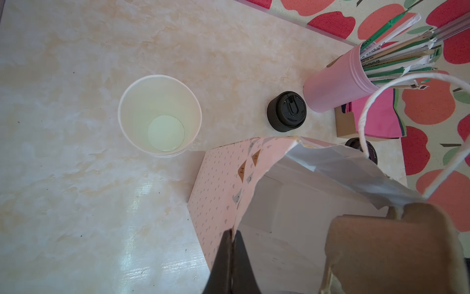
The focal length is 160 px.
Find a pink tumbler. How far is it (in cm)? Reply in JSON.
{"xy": [341, 84], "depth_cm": 37.8}
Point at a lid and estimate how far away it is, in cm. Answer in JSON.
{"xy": [286, 107], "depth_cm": 38.6}
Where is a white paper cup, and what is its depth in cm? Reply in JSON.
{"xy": [159, 110], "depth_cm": 26.3}
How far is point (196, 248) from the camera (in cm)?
32.6
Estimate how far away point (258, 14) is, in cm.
45.9
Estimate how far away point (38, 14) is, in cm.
28.8
